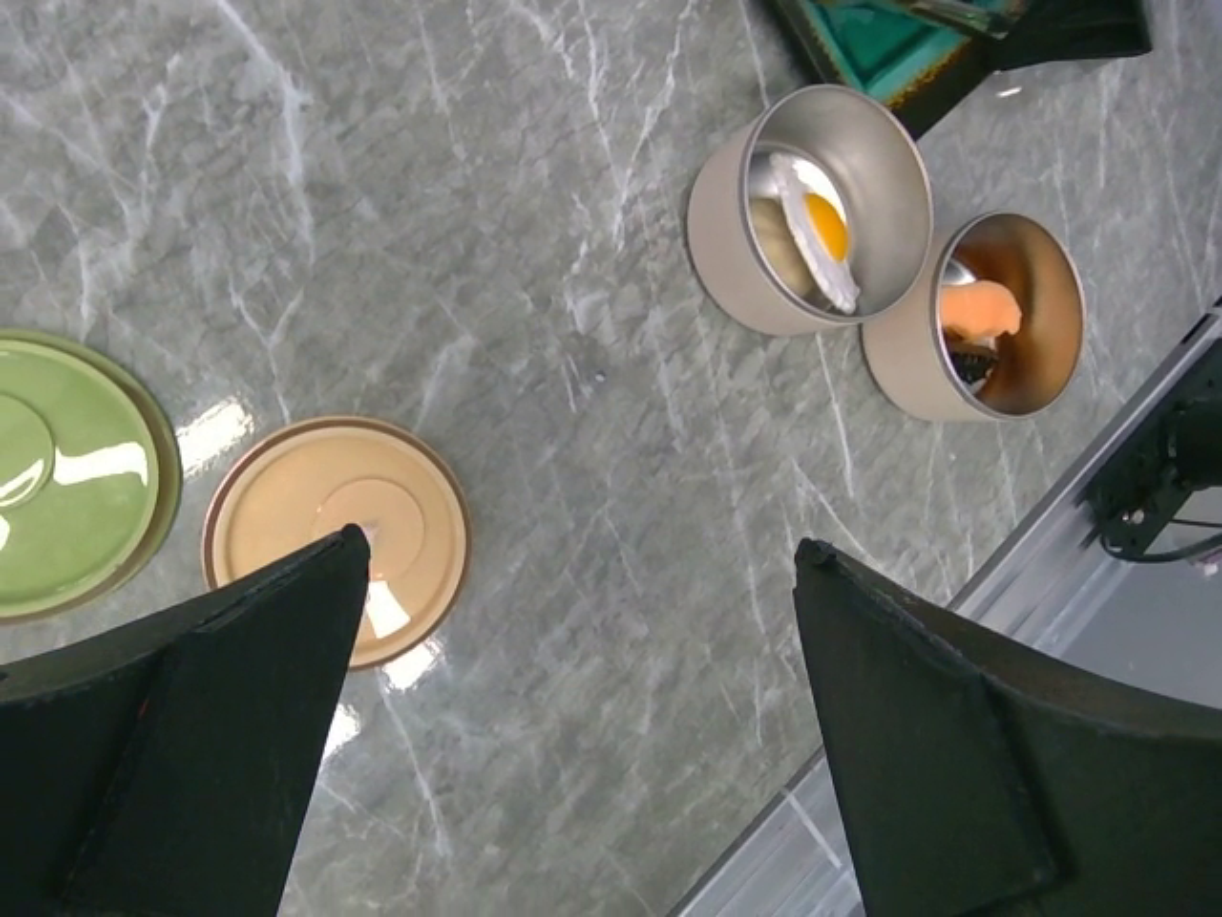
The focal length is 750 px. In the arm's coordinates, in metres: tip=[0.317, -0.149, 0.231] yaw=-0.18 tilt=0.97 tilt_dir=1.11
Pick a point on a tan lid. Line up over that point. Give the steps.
Tan lid: pixel (394, 503)
Spot straight below the gripper: (427, 515)
Error right in the image: about -0.015 m
Error up in the image: about 0.005 m
Image right, in the arm's axes = (cos(yaw), sin(yaw)) = (cos(-0.18), sin(-0.18)) = (0.984, -0.179)
Image up, in the arm's axes = (-sin(yaw), cos(yaw)) = (0.179, 0.984)
Move = error right * image right + error up * image up = -0.015 * (0.984, -0.179) + 0.005 * (0.179, 0.984) = (-0.014, 0.008) m
Goal = tip + move = (0.317, -0.149) + (-0.014, 0.008) = (0.303, -0.141) m
Distance to move = sqrt((-0.014)^2 + 0.008^2) = 0.016 m
Lined up already (within 0.02 m)? 0.016 < 0.02, so yes
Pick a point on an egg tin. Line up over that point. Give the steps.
Egg tin: pixel (716, 230)
Spot straight below the gripper: (427, 515)
Error right in the image: about 0.133 m
Error up in the image: about 0.142 m
Image right, in the arm's axes = (cos(yaw), sin(yaw)) = (cos(-0.18), sin(-0.18)) = (0.984, -0.179)
Image up, in the arm's axes = (-sin(yaw), cos(yaw)) = (0.179, 0.984)
Move = error right * image right + error up * image up = 0.133 * (0.984, -0.179) + 0.142 * (0.179, 0.984) = (0.156, 0.116) m
Goal = tip + move = (0.317, -0.149) + (0.156, 0.116) = (0.473, -0.033) m
Distance to move = sqrt(0.156^2 + 0.116^2) = 0.194 m
Lined up already (within 0.02 m)? 0.194 >= 0.02, so no
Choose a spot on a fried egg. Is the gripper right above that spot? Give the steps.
Fried egg: pixel (825, 230)
Spot straight below the gripper: (427, 515)
Error right in the image: about 0.187 m
Error up in the image: about 0.145 m
Image right, in the arm's axes = (cos(yaw), sin(yaw)) = (cos(-0.18), sin(-0.18)) = (0.984, -0.179)
Image up, in the arm's axes = (-sin(yaw), cos(yaw)) = (0.179, 0.984)
Move = error right * image right + error up * image up = 0.187 * (0.984, -0.179) + 0.145 * (0.179, 0.984) = (0.210, 0.109) m
Goal = tip + move = (0.317, -0.149) + (0.210, 0.109) = (0.527, -0.040) m
Distance to move = sqrt(0.210^2 + 0.109^2) = 0.237 m
Lined up (within 0.02 m)? 0.237 >= 0.02, so no
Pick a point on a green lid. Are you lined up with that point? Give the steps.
Green lid: pixel (67, 480)
Spot straight below the gripper: (427, 515)
Error right in the image: about -0.140 m
Error up in the image: about 0.013 m
Image right, in the arm's axes = (cos(yaw), sin(yaw)) = (cos(-0.18), sin(-0.18)) = (0.984, -0.179)
Image up, in the arm's axes = (-sin(yaw), cos(yaw)) = (0.179, 0.984)
Move = error right * image right + error up * image up = -0.140 * (0.984, -0.179) + 0.013 * (0.179, 0.984) = (-0.135, 0.038) m
Goal = tip + move = (0.317, -0.149) + (-0.135, 0.038) = (0.182, -0.111) m
Distance to move = sqrt((-0.135)^2 + 0.038^2) = 0.140 m
Lined up (within 0.02 m)? 0.140 >= 0.02, so no
